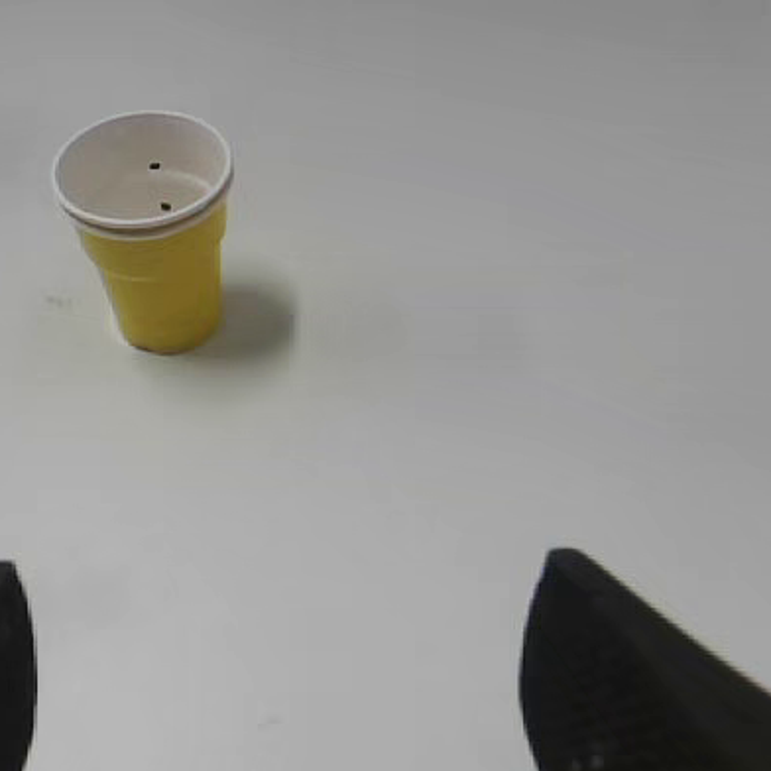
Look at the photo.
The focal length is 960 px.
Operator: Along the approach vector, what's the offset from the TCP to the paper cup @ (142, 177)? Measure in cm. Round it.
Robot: 32 cm more.
